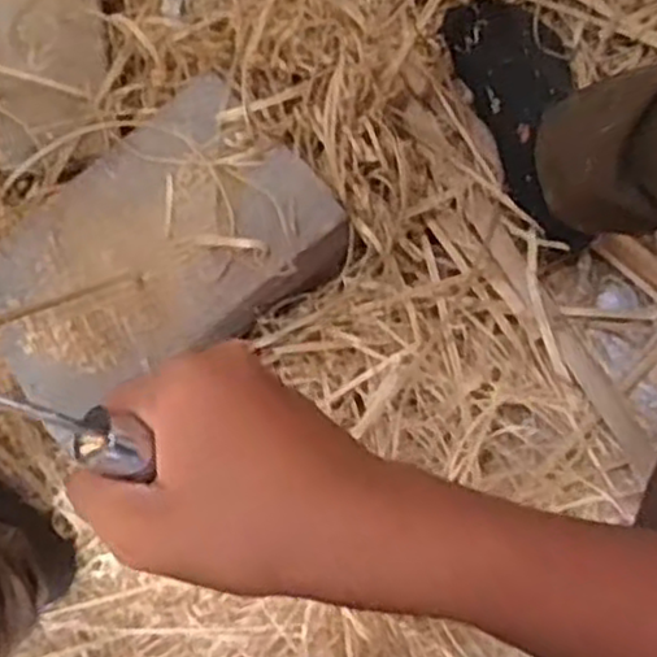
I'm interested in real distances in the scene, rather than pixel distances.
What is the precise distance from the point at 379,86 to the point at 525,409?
11.41 inches

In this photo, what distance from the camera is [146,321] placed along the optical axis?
68.7 cm

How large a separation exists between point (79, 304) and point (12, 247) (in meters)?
0.09

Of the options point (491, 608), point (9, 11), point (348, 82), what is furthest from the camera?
point (9, 11)

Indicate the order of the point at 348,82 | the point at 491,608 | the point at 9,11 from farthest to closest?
the point at 9,11 > the point at 348,82 > the point at 491,608

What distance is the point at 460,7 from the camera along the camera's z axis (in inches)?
31.00

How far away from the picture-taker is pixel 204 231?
68.8 cm

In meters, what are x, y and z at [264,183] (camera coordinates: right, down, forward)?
(-0.050, -0.112, 0.688)

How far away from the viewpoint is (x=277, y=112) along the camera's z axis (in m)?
0.71

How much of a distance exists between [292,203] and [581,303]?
0.27m

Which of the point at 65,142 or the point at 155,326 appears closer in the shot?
the point at 155,326

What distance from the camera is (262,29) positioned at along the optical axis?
0.69m

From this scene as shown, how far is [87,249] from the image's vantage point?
2.321 ft

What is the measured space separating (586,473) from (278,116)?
0.38 metres

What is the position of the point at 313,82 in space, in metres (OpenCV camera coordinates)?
(-0.012, -0.195, 0.698)

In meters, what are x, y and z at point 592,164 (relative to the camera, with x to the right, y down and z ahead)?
(0.177, -0.110, 0.592)

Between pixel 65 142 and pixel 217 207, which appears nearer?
pixel 217 207

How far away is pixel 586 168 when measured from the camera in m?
0.60

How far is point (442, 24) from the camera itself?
0.79 metres

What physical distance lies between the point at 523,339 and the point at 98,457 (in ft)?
1.60

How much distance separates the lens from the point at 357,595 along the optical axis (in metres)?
0.31

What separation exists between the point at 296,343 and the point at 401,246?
116mm
